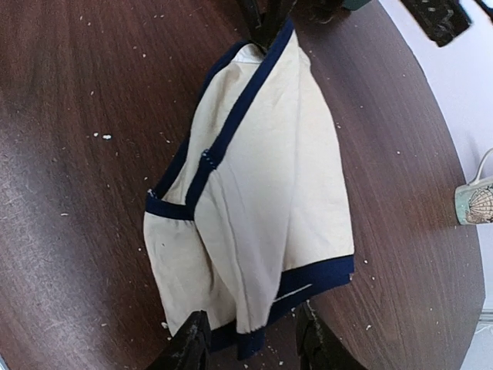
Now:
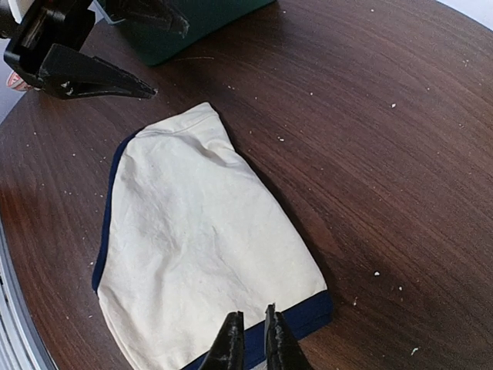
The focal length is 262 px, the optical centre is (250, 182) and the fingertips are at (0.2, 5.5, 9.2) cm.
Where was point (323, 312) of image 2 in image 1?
[347, 272]
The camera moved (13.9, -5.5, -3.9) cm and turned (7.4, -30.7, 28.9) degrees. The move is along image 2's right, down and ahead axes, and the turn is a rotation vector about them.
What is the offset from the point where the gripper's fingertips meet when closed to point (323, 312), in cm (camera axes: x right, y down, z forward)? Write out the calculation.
Match in image 1: (347, 272)
Lens distortion: significant, but it mostly cancels in the depth
Without the rotation = (347, 272) rotated by (-7.4, 30.7, -28.9) degrees = (659, 228)
Parallax in x = 659 − 323 = 336 px
Pixels from centre = 659 − 250 = 409 px
Depth = (focal length × move right − pixels from centre × move ahead) ÷ parallax = (262 × 13.9 − 409 × (-3.9)) ÷ 336 = (3641.8 − (-1595.1)) ÷ 336 = 5236.9 ÷ 336 = 15.6 cm
Right of the camera ≈ 4.9 cm
Down from the camera ≈ 8.7 cm
From the fingertips = (right, down, depth) − fingertips = (4.9, 8.7, 15.6) − (0.2, 5.5, 9.2) = (4.7, 3.2, 6.4) cm
If I closed now, would that point be between the fingertips? no
